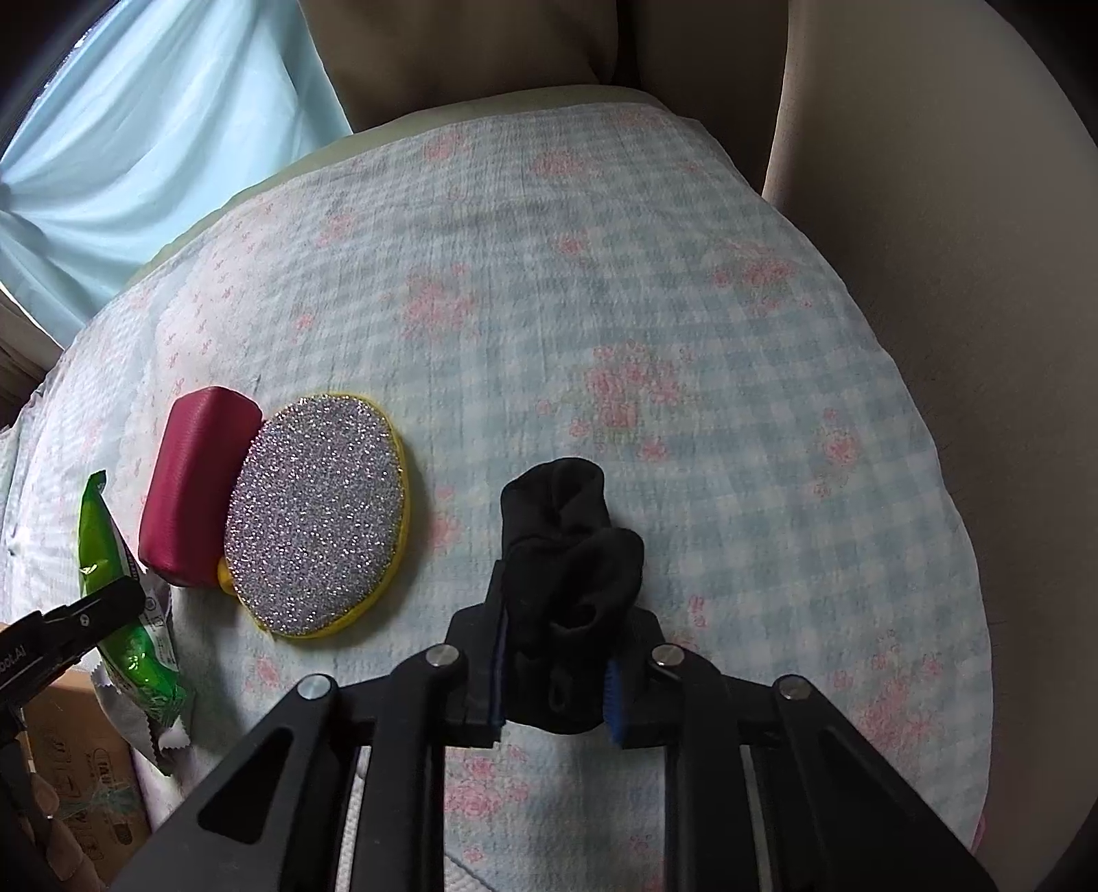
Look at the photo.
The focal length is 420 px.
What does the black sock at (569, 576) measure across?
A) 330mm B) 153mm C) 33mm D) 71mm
C) 33mm
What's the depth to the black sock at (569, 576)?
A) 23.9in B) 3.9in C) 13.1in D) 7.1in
B) 3.9in
